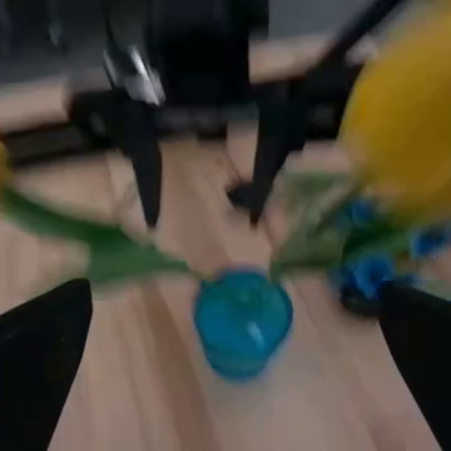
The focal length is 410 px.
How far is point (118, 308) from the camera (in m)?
0.37
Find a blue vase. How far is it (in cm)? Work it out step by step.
Position in the image: (243, 305)
Endpoints: (197, 294), (277, 347)
Apparent span = √((277 − 197)² + (347 − 294)²) = 96 px
Actual span ≈ 6.5 cm
Depth = focal length × actual span / apparent span = 410 × 6.5 / 96 = 27.8 cm
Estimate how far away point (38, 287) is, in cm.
38.5
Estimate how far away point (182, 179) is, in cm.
47.2
